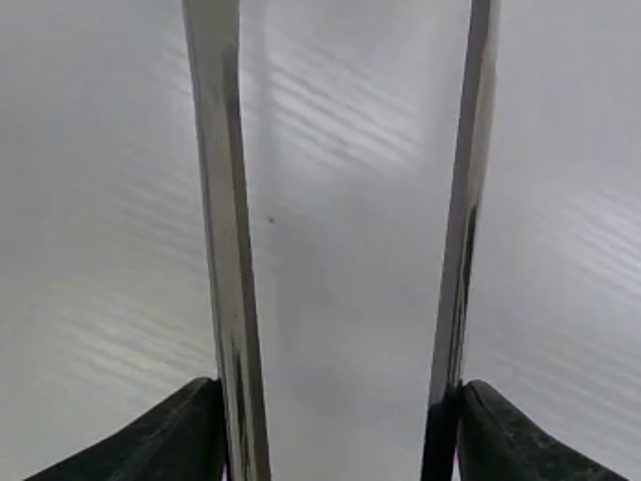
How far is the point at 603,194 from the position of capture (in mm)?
206

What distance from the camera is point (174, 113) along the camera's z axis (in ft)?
0.698

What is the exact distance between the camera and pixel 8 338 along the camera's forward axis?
8.66 inches

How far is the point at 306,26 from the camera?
0.209 meters

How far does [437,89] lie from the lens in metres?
0.208

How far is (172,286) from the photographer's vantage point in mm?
216

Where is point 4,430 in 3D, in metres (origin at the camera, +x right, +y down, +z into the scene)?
(-0.097, 0.058, 0.222)

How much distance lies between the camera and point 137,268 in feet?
0.709

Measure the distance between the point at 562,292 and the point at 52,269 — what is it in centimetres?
15.1

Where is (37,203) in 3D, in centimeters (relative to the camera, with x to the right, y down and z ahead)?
(-8.2, -1.0, 21.7)

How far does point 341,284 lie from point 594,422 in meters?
0.088

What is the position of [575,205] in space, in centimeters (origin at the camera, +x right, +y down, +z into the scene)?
(7.4, -1.0, 20.6)

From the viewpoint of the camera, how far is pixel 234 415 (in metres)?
0.217

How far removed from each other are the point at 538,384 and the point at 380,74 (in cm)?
10.2

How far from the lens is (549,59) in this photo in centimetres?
20.5

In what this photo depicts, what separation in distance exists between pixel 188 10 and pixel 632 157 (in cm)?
13.2

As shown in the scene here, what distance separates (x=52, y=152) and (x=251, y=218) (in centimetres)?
6.0
